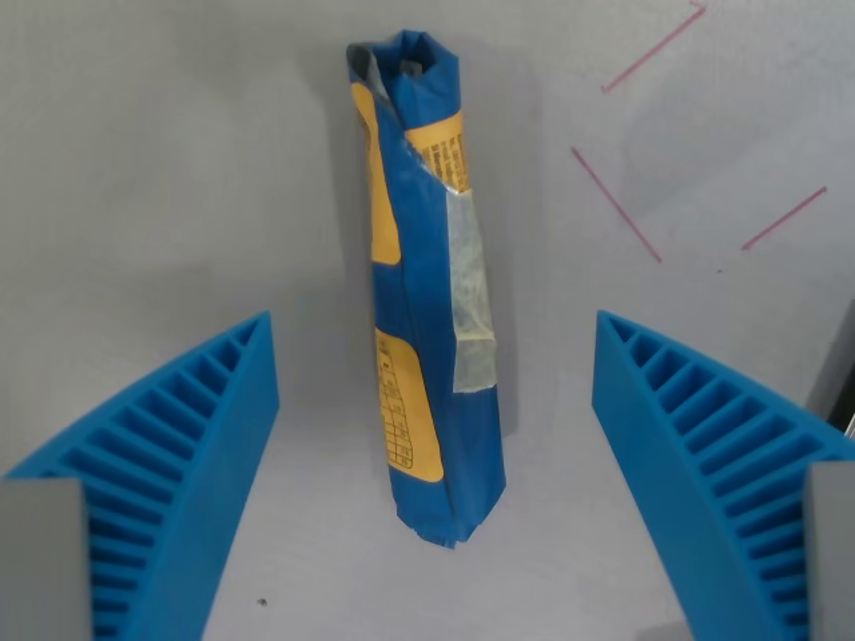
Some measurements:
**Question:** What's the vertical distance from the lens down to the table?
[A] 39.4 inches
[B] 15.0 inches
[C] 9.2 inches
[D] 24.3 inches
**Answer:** [C]

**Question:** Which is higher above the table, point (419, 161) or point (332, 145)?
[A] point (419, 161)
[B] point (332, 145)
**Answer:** [A]

